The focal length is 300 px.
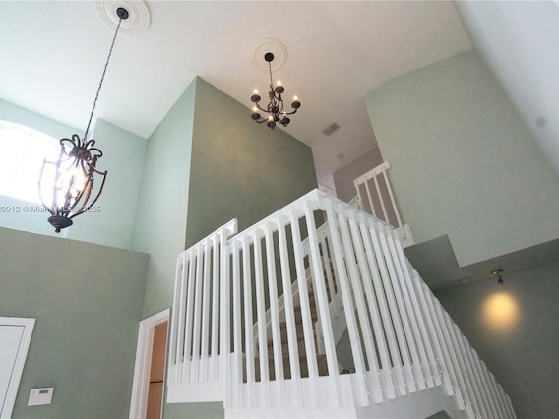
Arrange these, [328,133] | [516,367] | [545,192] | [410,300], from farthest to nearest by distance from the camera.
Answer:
[328,133] → [516,367] → [545,192] → [410,300]

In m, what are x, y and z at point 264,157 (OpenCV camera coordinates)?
(-0.24, -0.82, 4.72)

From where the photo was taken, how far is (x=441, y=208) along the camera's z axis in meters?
3.39

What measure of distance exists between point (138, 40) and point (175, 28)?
51 centimetres

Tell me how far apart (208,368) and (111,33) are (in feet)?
12.8

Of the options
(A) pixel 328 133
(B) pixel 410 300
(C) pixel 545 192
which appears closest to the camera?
(B) pixel 410 300

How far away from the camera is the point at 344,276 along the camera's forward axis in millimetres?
1561

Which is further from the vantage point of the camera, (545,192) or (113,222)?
(113,222)

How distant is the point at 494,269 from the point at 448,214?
3.08 ft

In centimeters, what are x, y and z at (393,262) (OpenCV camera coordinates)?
(83, 38, 212)

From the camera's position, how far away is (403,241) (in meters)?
3.51

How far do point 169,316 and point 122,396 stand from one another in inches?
36.7

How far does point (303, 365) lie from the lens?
88.9 inches

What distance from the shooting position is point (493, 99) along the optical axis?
3387 millimetres

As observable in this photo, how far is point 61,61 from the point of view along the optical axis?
12.9ft

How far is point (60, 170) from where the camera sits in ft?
6.99

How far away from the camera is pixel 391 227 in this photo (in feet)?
7.78

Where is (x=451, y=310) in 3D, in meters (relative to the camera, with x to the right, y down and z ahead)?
(2.49, 1.46, 4.19)

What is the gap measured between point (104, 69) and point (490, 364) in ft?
20.5

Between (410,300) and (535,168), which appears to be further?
(535,168)

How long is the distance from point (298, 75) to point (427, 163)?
89.9 inches

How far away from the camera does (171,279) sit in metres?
3.23
